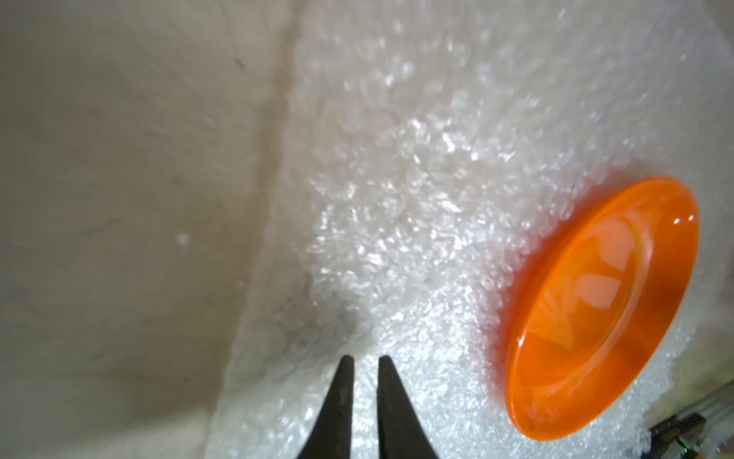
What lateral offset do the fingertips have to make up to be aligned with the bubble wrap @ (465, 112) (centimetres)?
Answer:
right by 3.6 cm
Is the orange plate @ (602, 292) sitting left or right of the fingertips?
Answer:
right
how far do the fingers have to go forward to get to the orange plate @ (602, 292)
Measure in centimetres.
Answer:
around 6.8 cm
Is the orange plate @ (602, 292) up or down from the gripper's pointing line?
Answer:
down
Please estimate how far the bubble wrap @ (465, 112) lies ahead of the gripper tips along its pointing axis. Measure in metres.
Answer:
around 0.039 m
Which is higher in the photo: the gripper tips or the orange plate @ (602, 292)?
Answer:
the orange plate @ (602, 292)
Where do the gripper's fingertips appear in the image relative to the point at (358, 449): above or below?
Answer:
above
